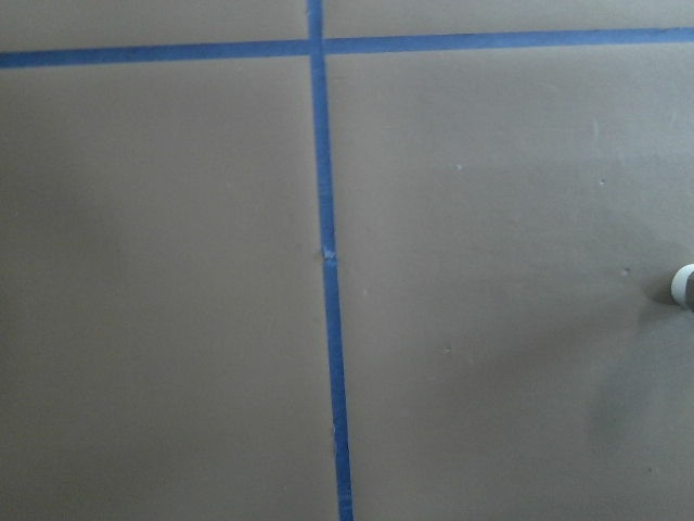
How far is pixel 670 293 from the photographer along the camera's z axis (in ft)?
1.129

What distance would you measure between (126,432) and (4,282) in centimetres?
11.7

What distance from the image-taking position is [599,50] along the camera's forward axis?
0.333 meters

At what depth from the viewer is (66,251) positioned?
1.008ft

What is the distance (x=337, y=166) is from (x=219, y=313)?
119 millimetres

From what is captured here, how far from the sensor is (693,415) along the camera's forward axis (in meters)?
0.348

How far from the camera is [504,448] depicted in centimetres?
33.7

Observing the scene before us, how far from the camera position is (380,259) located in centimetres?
32.5

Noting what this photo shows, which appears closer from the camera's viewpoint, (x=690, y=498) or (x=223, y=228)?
(x=223, y=228)

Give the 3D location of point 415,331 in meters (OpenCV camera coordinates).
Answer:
(0.045, 0.044, 0.329)

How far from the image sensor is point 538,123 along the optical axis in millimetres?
332

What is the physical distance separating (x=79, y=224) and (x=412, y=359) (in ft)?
0.736

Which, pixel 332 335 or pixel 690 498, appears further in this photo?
pixel 690 498

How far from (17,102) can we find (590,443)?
426 millimetres

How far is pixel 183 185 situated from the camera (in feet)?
1.025

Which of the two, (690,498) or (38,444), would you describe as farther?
(690,498)

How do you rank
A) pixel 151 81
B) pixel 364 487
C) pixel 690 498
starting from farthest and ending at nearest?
pixel 690 498, pixel 364 487, pixel 151 81

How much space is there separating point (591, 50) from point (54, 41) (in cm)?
33.9

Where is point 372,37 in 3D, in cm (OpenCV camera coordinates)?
(1.6, -14.3, 32.0)

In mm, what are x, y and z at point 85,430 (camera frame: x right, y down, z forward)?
(-162, 103, 312)

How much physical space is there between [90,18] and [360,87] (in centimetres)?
16.9

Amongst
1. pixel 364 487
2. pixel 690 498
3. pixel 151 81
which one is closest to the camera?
pixel 151 81

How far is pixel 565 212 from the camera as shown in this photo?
33.5 centimetres
